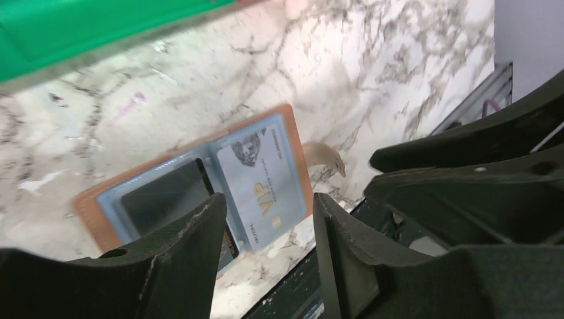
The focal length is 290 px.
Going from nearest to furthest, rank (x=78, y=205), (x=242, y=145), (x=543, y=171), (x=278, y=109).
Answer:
(x=543, y=171)
(x=78, y=205)
(x=242, y=145)
(x=278, y=109)

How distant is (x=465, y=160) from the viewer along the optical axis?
17.7 cm

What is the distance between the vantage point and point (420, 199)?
0.159 metres

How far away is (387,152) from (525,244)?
0.279 feet

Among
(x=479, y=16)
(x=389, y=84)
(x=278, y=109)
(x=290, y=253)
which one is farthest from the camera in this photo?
(x=479, y=16)

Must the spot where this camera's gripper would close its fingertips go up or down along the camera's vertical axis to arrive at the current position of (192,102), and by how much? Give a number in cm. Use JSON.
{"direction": "up", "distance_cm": 5.8}

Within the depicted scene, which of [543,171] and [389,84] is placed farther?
[389,84]

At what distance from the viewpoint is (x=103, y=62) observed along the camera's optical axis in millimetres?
154

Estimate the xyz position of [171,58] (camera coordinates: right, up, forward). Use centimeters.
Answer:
(-6.9, 6.4, 17.5)

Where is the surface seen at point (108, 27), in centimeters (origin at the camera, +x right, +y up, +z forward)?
(-7.6, 5.8, 12.3)

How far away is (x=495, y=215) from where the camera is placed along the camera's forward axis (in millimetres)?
148

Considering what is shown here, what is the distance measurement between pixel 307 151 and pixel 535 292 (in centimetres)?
22.8

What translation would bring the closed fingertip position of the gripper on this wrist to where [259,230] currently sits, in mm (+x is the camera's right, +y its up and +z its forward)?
(-13, -34, 74)

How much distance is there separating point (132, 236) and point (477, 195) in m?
0.192

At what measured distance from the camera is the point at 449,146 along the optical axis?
17.5cm

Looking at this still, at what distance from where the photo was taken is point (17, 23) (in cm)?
9.8

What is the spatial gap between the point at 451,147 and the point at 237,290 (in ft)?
0.632

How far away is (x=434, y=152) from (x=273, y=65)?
0.428 ft

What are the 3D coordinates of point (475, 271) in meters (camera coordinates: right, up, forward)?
(0.023, -0.013, 0.034)

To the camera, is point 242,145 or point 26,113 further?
point 242,145

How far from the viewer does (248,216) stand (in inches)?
8.47

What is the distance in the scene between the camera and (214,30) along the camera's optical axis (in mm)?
188

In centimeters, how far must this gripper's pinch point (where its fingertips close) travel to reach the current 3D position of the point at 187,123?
8.2

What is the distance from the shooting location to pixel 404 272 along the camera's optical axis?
45 millimetres

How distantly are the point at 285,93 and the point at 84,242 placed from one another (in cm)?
16.9

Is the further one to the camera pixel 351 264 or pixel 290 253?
pixel 290 253

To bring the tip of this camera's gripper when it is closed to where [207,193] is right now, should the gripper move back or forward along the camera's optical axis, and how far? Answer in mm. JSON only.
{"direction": "forward", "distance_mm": 45}
